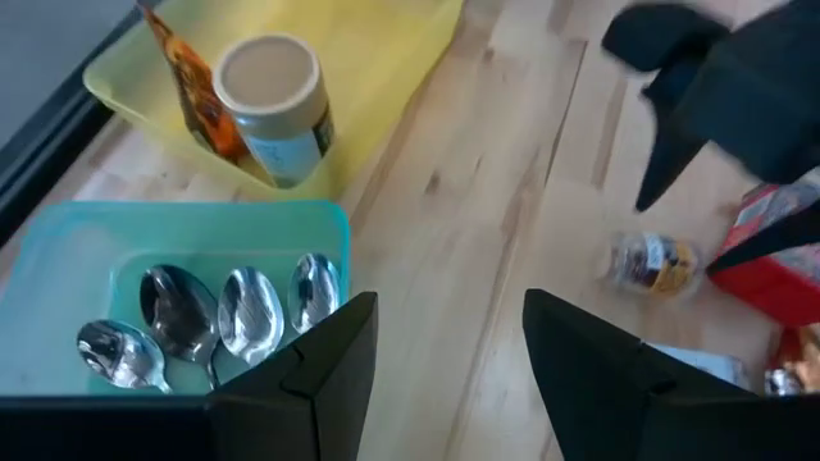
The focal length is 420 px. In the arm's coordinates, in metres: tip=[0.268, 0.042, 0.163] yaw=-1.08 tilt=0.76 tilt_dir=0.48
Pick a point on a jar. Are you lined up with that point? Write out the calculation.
Jar: at (276, 108)
Where the gripper would land if lowered straight down: (426, 371)
Gap right in the image ≈ -0.082 m
Gap up in the image ≈ 0.122 m
Image right, in the arm's axes = (cos(yaw), sin(yaw)) = (cos(-1.08), sin(-1.08)) = (0.471, -0.882)
Image up, in the arm's axes = (-sin(yaw), cos(yaw)) = (0.882, 0.471)
Move = gap right × image right + gap up × image up = -0.082 × (0.471, -0.882) + 0.122 × (0.882, 0.471) = (0.069, 0.130) m
New position = tip + move = (0.268, 0.042) + (0.069, 0.130) = (0.337, 0.172) m
Distance to move = √(0.069² + 0.130²) = 0.147 m
Lined up (within 0.02 m)? 0.147 ≥ 0.02, so no
